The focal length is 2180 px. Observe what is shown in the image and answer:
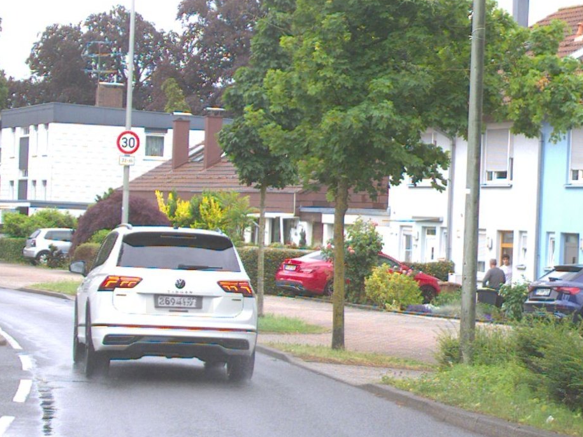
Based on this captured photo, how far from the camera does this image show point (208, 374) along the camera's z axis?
2421 centimetres

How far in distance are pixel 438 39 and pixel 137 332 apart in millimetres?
9534

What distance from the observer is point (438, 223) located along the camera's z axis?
2388 inches

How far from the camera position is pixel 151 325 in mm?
22328

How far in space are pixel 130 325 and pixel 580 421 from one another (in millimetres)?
7084

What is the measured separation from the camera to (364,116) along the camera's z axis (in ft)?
97.8

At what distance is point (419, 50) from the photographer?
31.1 m

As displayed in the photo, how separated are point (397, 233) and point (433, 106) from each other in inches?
1245

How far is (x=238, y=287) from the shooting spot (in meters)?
22.6

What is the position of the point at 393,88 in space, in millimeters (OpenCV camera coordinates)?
(1392, -1760, 29911)

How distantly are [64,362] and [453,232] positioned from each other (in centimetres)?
3488

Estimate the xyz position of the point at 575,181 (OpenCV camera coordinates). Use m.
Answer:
(6.83, -0.88, 52.34)

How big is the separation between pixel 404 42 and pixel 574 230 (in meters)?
22.3

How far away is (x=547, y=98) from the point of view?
30.3 metres

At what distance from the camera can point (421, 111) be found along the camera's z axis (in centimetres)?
3083

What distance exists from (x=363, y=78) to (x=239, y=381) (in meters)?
8.39

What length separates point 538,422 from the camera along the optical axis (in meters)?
16.7

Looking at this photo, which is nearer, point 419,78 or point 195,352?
point 195,352

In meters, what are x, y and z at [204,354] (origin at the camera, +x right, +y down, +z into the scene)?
(-0.89, 1.38, 22.38)
